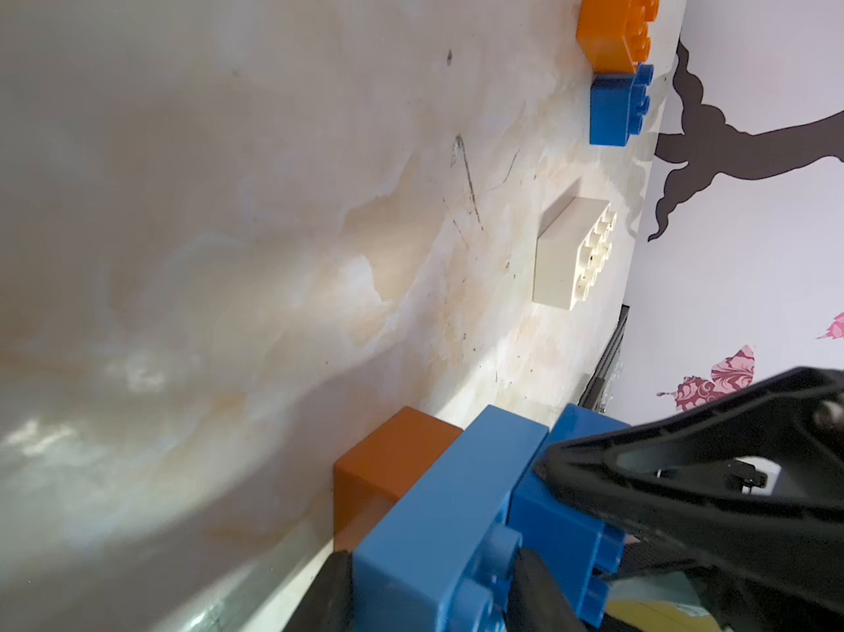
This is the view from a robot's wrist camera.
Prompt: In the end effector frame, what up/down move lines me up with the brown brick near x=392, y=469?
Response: Up by 16 mm.

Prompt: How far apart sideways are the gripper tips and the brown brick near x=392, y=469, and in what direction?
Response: Left by 8 mm.

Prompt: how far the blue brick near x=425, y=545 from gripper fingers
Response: 19 mm.

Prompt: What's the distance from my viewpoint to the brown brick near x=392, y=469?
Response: 101 mm.

